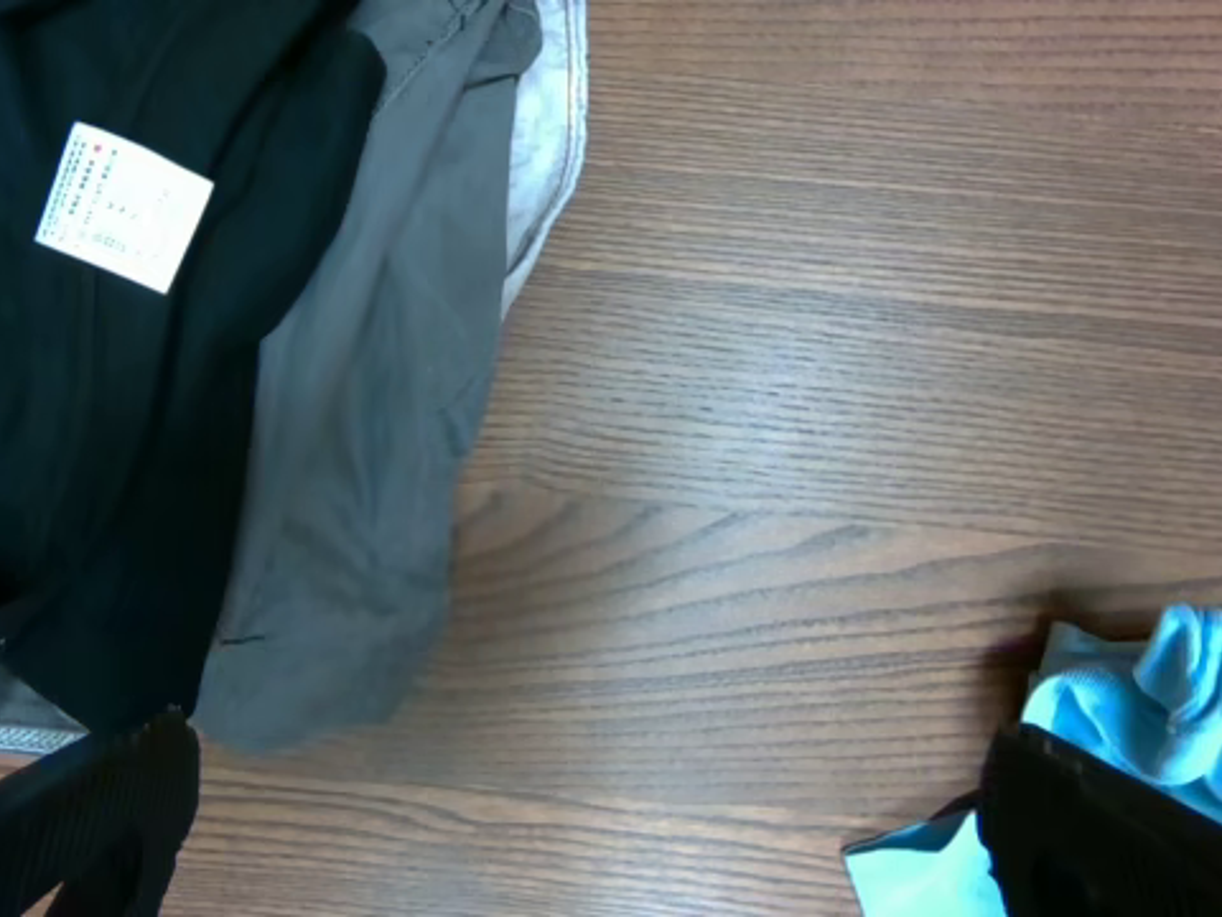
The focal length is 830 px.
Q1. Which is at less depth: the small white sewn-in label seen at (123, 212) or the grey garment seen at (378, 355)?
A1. the small white sewn-in label

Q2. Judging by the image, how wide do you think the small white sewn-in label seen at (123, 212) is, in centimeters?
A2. 3.2 centimeters

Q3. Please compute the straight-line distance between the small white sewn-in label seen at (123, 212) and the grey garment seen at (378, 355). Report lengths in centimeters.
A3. 7.9 centimeters

